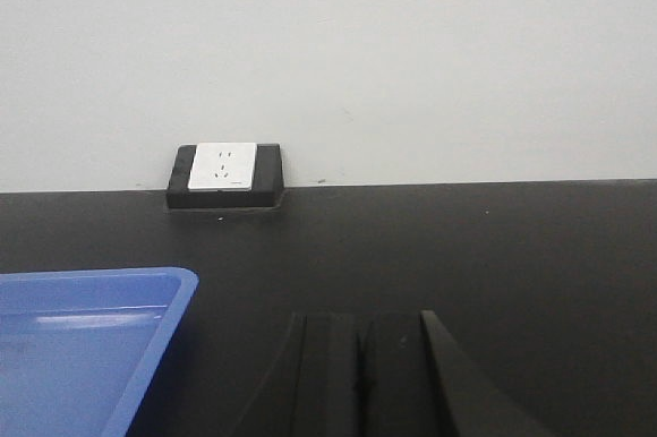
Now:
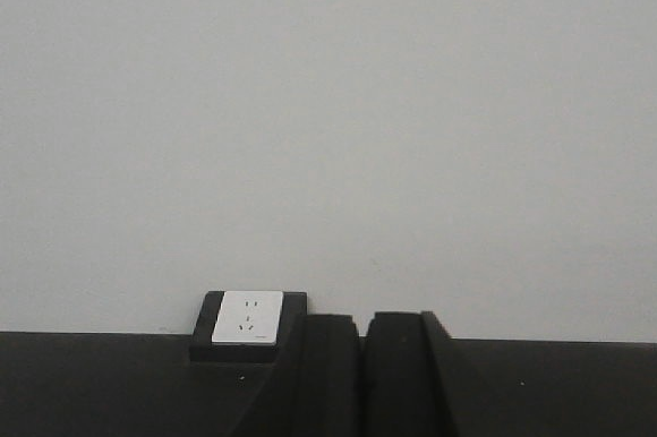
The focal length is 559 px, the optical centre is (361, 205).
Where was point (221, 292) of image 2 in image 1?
[194, 146]
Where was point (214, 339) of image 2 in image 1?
[190, 186]
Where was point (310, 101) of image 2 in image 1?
out of view
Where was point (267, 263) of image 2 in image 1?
[239, 114]
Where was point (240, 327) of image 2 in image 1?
[215, 175]
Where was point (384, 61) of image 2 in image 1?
out of view
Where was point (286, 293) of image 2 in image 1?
[259, 145]
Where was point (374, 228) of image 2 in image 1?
[346, 74]
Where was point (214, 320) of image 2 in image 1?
[189, 170]
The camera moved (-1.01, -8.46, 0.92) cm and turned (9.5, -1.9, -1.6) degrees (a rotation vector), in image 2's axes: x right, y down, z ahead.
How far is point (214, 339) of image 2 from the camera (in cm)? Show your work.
In image 1: (190, 186)
Lens distortion: small
Corrected for the turn = (190, 186) rotated by (-9.5, 1.9, 1.6) degrees = (208, 274)
Disparity in y = 274 - 339 = -65 px
Pixels from centre = 274 - 205 = 69 px
Depth = (focal length * move down - pixels from centre * move ahead) / disparity = (559 * (-8.46) - 69 * 0.92) / (-65) = (-4729.14 - 63.48) / (-65) = -4792.62 / (-65) = 73.7 cm
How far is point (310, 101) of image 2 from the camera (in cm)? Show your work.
In image 1: out of view, so can't triangulate
Depth by eye ≈ 78.7 cm
